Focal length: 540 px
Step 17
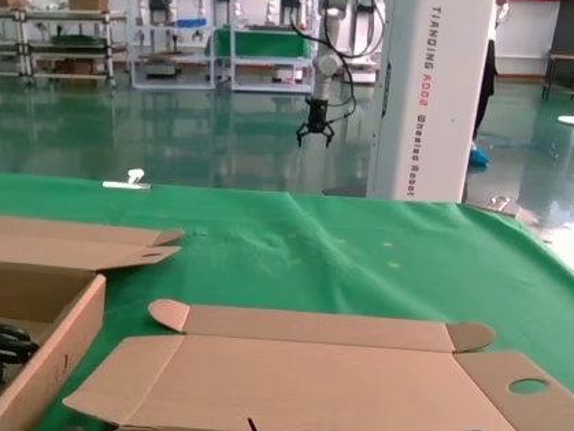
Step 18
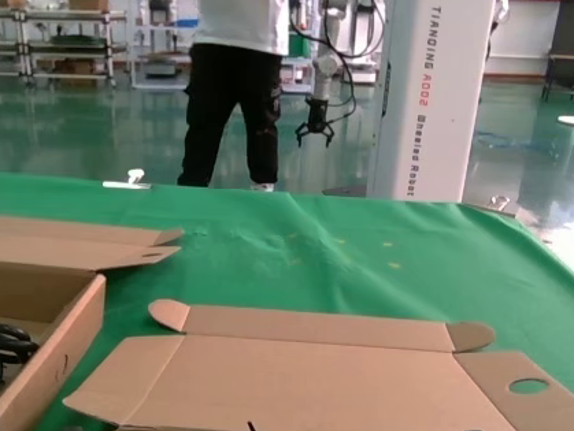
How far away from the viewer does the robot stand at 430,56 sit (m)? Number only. 1.48
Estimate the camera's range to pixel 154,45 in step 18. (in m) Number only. 4.98
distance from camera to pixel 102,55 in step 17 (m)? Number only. 4.79
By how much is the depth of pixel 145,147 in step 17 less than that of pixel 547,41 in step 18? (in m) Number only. 1.92
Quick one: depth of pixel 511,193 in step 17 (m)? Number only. 2.91
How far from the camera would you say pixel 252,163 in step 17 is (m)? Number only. 3.21
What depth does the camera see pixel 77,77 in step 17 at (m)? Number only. 4.97
